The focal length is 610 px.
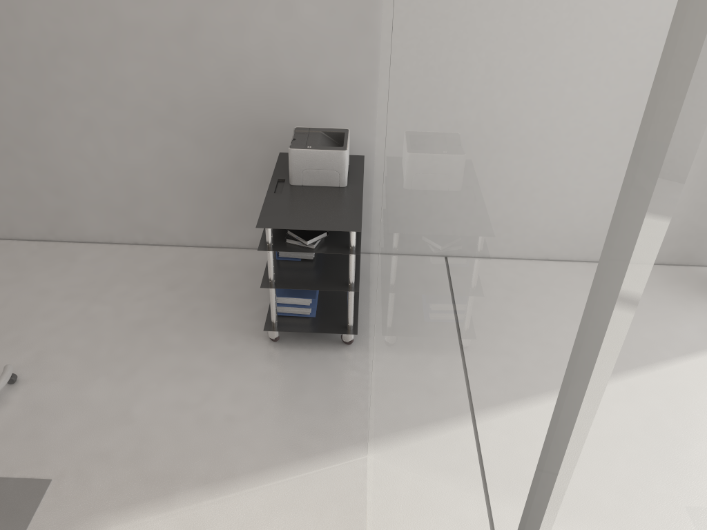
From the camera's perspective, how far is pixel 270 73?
12.8ft

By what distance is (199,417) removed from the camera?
10.8ft

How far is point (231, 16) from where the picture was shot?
373 cm

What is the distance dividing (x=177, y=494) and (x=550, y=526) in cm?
299

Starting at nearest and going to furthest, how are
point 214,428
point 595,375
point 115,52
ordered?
point 595,375, point 214,428, point 115,52

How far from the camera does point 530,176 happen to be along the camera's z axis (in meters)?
0.26

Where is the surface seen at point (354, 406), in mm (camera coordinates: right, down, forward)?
(6, 779, 3380)

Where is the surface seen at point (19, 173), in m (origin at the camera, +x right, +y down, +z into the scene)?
(-2.38, -0.65, 4.37)

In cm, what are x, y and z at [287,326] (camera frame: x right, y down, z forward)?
(-40, 37, 372)

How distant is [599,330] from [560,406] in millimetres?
36

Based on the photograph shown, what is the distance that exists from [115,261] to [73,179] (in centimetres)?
65

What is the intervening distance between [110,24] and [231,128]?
3.12 ft

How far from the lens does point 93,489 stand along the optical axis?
9.53 feet

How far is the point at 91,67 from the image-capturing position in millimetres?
3929

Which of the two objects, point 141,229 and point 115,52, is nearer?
point 115,52

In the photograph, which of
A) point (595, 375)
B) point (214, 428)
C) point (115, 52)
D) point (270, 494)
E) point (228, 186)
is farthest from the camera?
point (228, 186)

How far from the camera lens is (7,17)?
3.77 m

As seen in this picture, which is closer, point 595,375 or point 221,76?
point 595,375

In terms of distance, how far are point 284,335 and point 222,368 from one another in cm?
45

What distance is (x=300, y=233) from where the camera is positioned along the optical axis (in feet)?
11.1

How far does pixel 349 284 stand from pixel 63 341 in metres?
1.80

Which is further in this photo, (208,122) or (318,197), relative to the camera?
(208,122)

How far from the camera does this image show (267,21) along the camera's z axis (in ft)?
12.3
